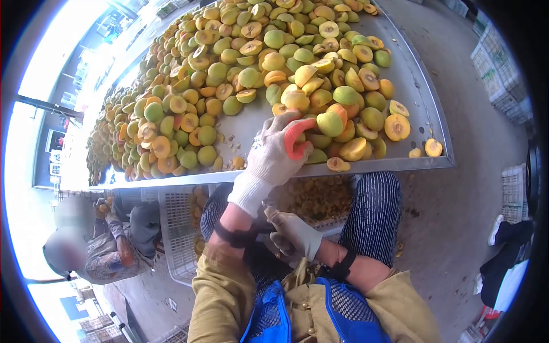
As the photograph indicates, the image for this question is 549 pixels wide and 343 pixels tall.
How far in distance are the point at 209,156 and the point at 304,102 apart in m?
0.302

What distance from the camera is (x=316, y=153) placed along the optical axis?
1.183 feet

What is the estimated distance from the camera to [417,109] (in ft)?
1.076

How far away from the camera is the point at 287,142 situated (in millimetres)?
294

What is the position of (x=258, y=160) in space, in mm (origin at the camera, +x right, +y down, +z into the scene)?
(-24, -30, 301)

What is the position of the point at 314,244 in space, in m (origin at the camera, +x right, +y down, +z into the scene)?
(0.079, 0.127, 0.311)

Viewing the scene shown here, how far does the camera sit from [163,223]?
719mm

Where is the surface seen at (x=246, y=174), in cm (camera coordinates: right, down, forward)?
(-4.7, -0.5, 30.6)

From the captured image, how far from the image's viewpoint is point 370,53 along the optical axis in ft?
1.126

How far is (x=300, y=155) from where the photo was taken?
1.019 feet

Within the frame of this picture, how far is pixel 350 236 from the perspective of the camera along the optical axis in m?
0.336

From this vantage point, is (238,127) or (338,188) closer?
(238,127)

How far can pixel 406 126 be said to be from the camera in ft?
0.995

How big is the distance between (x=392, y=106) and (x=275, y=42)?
36.9cm

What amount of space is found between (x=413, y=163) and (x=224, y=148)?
1.603 ft

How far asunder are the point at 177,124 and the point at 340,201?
2.163 ft

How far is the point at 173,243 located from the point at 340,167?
34.20 inches

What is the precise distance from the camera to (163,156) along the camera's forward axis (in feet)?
1.463

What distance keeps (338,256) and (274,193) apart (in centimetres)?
45.9
